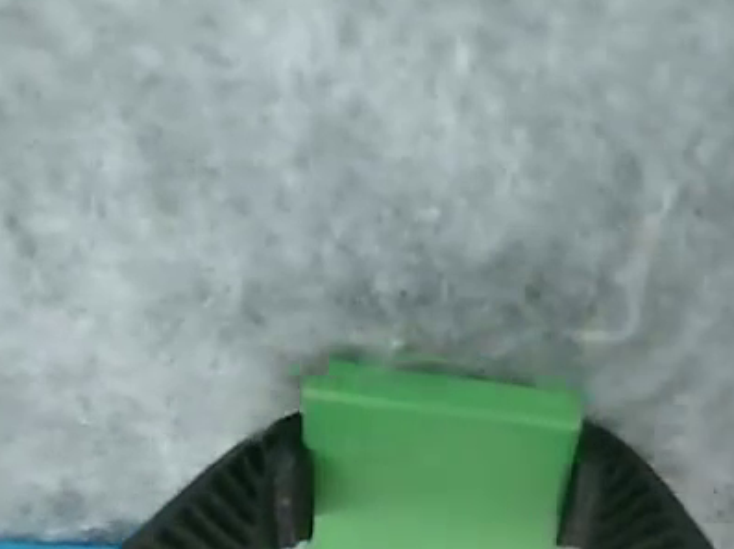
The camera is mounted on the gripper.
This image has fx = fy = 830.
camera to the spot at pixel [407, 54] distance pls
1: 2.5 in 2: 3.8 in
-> 2
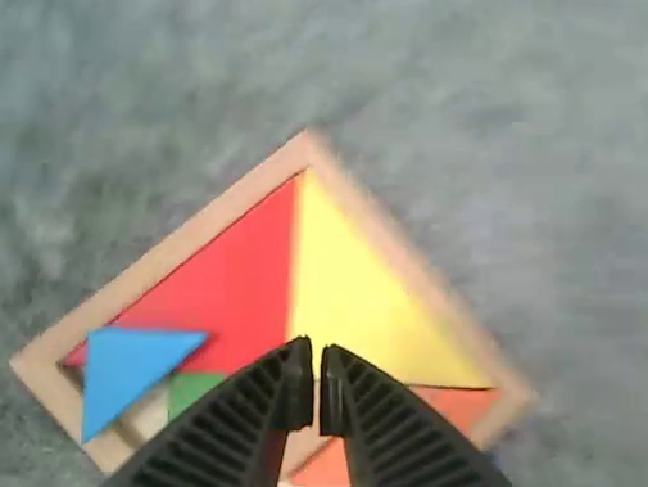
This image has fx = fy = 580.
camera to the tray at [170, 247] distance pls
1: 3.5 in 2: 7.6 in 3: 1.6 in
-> 2
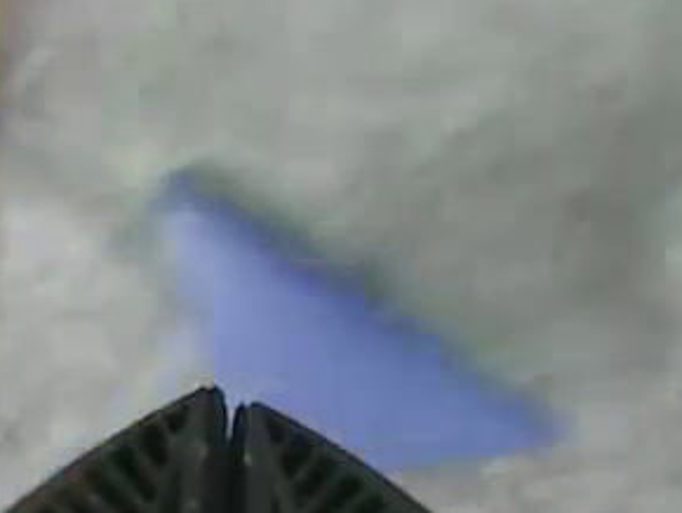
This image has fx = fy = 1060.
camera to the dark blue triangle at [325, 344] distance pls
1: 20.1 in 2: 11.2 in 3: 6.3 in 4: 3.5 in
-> 3
